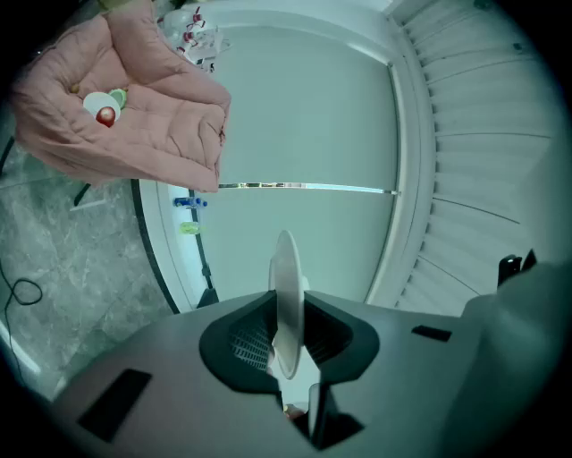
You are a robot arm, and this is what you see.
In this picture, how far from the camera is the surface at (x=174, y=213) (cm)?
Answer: 81.2 cm
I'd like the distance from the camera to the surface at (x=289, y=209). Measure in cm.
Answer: 113.9 cm
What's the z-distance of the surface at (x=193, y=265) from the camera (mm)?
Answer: 1062 mm
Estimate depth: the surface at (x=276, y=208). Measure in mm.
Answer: 1116 mm
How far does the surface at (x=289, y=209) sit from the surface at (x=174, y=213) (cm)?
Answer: 89.3 cm
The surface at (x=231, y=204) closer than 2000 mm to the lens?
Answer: yes
